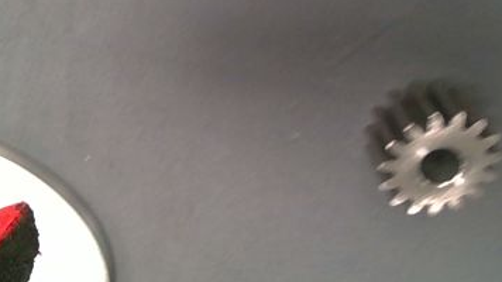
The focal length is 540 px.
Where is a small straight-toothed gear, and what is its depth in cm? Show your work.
Pixel: (437, 155)
Edge pixels: (383, 107), (470, 195)
Size in pixels = sqrt((470 - 383)^2 + (195 - 107)^2) = 124 px
True size: about 4.5 cm
Depth = focal length * true size / size in pixels = 540 * 4.5 / 124 = 19.6 cm
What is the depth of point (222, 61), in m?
0.197
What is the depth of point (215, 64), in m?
0.197
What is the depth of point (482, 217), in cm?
23.1
